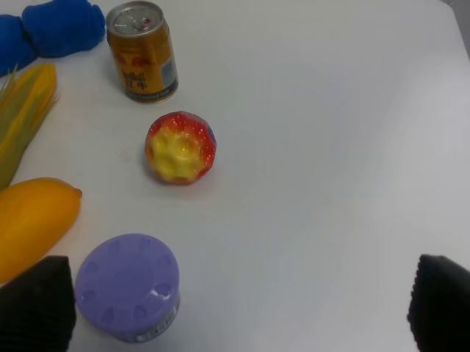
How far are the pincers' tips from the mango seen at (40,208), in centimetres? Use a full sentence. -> The mango seen at (40,208) lies roughly 28.8 centimetres from the fingertips.
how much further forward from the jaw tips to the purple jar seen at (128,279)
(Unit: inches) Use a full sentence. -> The gripper's remaining advance to be level with the purple jar seen at (128,279) is 6.3 inches.
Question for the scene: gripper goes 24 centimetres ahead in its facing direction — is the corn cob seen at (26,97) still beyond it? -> yep
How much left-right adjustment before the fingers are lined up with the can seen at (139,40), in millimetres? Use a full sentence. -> In the left-right direction, the can seen at (139,40) is displaced from the claw by 92 millimetres to the left.
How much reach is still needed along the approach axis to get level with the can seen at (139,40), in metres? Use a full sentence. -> Along where the gripper points, the separation between its tips and the can seen at (139,40) is 0.342 metres.
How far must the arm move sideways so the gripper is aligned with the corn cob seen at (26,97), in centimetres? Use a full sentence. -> Lining my fingers up with the corn cob seen at (26,97) takes a sideways move of 21.0 centimetres to the left.
